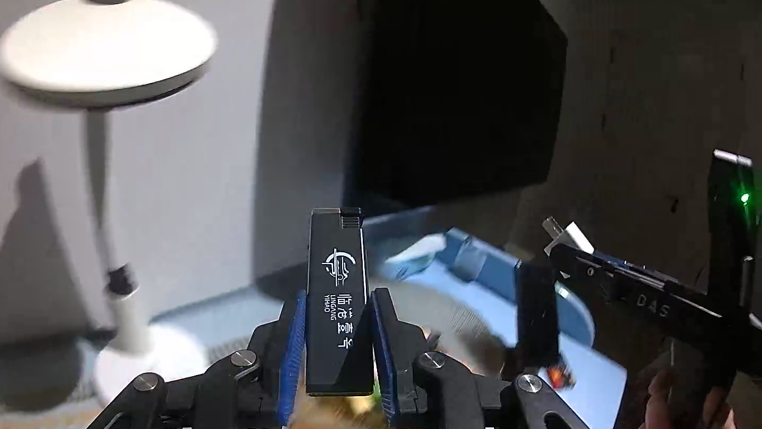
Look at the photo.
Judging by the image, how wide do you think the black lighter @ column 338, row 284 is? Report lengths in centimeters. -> 2 centimeters.
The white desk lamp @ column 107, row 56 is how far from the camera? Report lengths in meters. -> 0.13 meters.
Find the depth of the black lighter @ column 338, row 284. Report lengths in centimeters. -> 13 centimeters.
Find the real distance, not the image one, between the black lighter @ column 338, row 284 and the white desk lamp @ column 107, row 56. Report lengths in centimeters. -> 17 centimeters.
